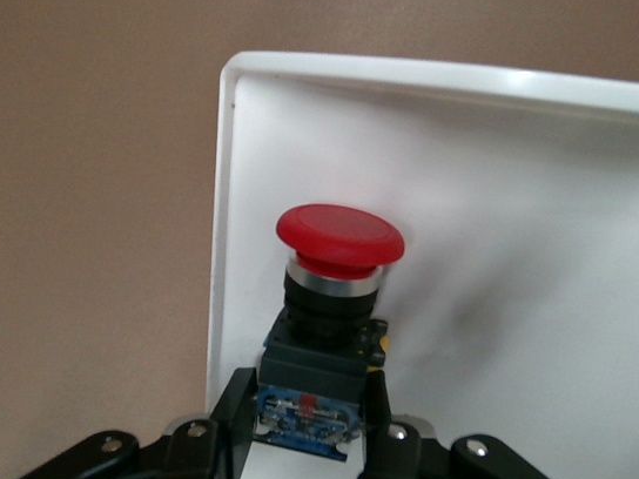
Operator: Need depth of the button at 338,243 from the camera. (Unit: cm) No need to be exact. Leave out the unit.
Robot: 13
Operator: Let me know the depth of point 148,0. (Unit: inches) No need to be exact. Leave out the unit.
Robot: 11
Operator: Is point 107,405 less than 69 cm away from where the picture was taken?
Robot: yes
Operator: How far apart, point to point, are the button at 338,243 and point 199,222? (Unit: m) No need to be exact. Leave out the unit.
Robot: 0.22
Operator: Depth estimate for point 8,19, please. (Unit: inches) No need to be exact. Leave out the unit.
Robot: 12
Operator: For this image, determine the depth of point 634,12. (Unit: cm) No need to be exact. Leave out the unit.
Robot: 24
